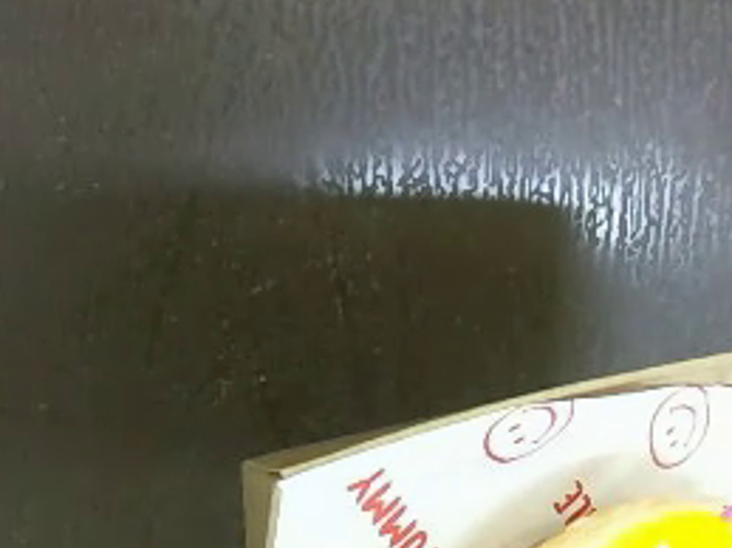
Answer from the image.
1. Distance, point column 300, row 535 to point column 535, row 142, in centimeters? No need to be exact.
14 cm
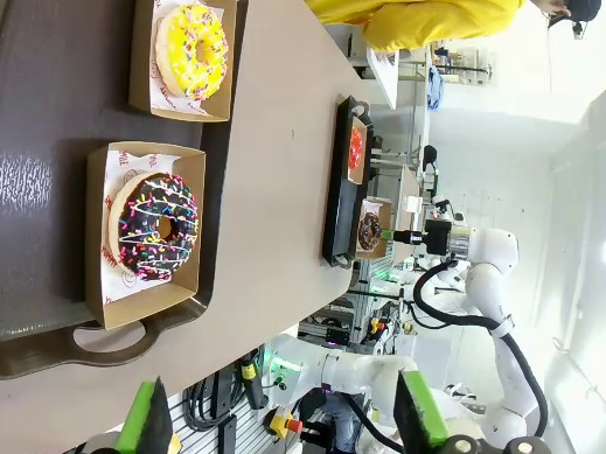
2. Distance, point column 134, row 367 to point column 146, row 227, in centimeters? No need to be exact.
16 cm
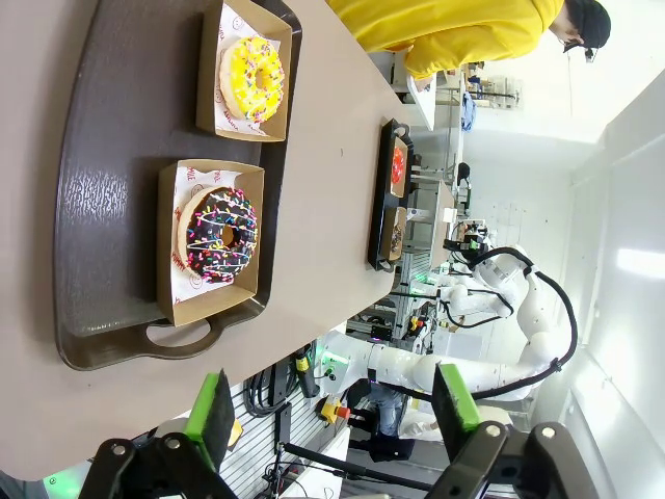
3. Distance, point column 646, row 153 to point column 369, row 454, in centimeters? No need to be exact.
368 cm
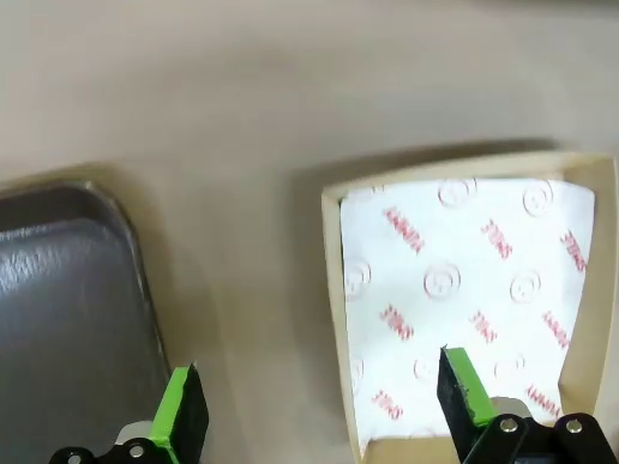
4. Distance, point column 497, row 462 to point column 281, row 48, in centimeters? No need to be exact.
17 cm
